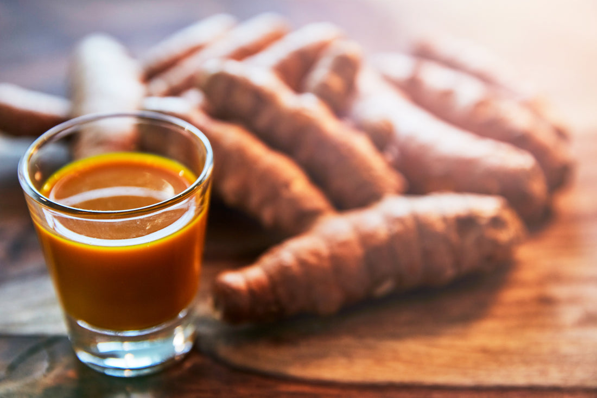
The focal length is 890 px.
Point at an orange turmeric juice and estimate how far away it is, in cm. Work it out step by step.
Pixel: (124, 245)
Endpoints: (114, 153), (134, 329)
Span in the image = sqrt((134 - 114)^2 + (329 - 153)^2) = 177 px
True span: about 4.2 cm
Depth = focal length * true span / span in the image = 890 * 4.2 / 177 = 21.1 cm
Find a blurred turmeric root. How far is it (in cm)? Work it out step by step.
Pixel: (370, 256)
Endpoints: (215, 298), (516, 215)
Span in the image = sqrt((516 - 215)^2 + (298 - 215)^2) = 312 px
True span: about 8.8 cm
Depth = focal length * true span / span in the image = 890 * 8.8 / 312 = 25.1 cm
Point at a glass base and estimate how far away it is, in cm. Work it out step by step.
Pixel: (132, 346)
Endpoints: (75, 350), (193, 340)
Span in the image = sqrt((193 - 75)^2 + (350 - 340)^2) = 118 px
True span: about 3.0 cm
Depth = focal length * true span / span in the image = 890 * 3.0 / 118 = 22.6 cm
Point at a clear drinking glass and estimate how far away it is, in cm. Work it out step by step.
Pixel: (120, 241)
Endpoints: (112, 113), (135, 375)
Span in the image = sqrt((135 - 112)^2 + (375 - 113)^2) = 263 px
True span: about 6.4 cm
Depth = focal length * true span / span in the image = 890 * 6.4 / 263 = 21.7 cm
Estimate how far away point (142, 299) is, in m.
0.21
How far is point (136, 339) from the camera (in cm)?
22.1
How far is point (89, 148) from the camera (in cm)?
25.9
